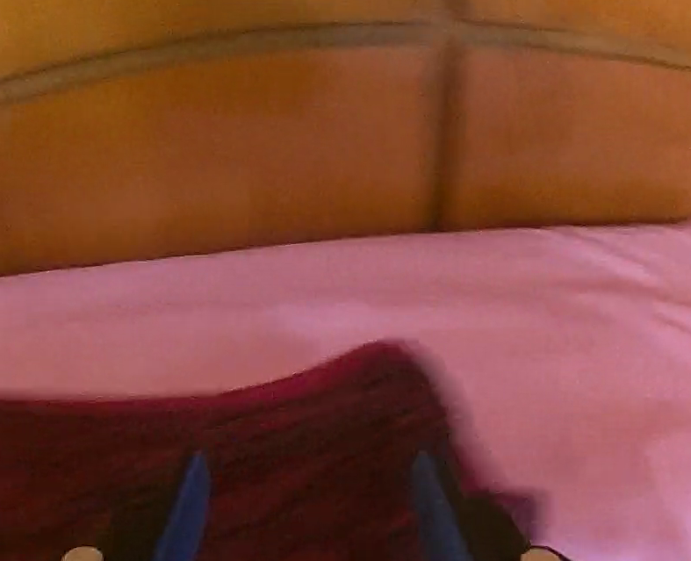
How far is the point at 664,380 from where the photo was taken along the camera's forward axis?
0.308 metres

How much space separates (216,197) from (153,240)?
0.238 feet

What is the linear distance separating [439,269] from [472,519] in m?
0.328

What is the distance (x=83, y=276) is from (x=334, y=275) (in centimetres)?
20.6

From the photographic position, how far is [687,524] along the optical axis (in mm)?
220

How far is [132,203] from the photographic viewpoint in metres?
0.434

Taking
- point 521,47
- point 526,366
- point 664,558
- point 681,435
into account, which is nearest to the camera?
point 664,558

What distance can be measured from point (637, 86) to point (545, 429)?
0.331 meters

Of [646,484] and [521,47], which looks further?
[521,47]

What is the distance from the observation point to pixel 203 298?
1.259 feet

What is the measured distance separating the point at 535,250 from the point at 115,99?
359mm

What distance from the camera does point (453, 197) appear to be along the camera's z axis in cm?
47.6

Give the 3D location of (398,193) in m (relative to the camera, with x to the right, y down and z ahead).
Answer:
(0.046, -0.076, 0.466)

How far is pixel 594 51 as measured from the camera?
39.6cm

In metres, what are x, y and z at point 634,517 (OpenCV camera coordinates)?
(0.150, 0.115, 0.227)

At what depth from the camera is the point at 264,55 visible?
376 millimetres

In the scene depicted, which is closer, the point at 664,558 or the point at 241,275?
the point at 664,558

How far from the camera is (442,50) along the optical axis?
38.8 cm

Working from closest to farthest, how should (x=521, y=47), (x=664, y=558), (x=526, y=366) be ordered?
(x=664, y=558) < (x=526, y=366) < (x=521, y=47)

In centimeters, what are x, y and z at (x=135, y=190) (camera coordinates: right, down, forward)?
(-17.5, -7.9, 42.8)

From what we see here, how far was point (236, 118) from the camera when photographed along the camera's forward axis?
1.327 feet

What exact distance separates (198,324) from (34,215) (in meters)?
0.208

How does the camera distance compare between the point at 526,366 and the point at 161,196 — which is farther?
the point at 161,196
